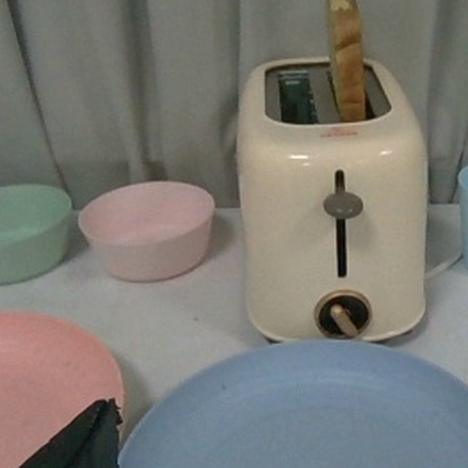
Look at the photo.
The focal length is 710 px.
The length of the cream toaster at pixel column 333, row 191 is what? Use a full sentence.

The physical length of the cream toaster at pixel column 333, row 191 comes to roughly 19.9 centimeters.

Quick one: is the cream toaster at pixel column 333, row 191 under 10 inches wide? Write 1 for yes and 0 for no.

1

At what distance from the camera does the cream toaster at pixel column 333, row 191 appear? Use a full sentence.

Looking through the camera, the cream toaster at pixel column 333, row 191 is about 45.7 centimeters away.

